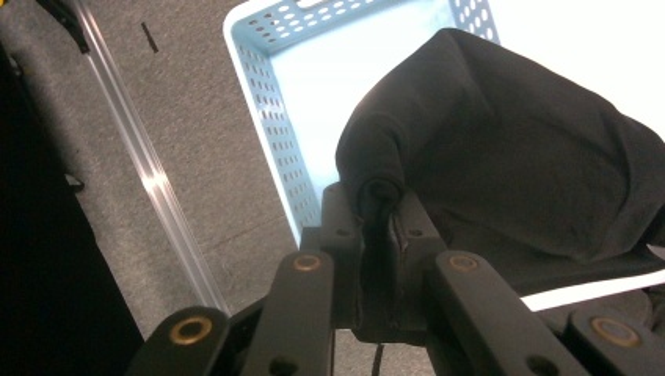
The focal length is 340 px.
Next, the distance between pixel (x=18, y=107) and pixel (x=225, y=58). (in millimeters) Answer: Roughly 616 millimeters.
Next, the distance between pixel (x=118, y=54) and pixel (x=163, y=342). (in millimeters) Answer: Roughly 1298 millimeters.
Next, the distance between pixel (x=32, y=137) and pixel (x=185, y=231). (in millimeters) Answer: Roughly 508 millimeters.
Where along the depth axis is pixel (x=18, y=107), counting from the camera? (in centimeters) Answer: Close to 99 centimeters.
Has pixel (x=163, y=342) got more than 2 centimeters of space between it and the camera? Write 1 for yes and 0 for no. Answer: 1
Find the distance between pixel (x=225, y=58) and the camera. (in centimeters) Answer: I'd estimate 105 centimeters.
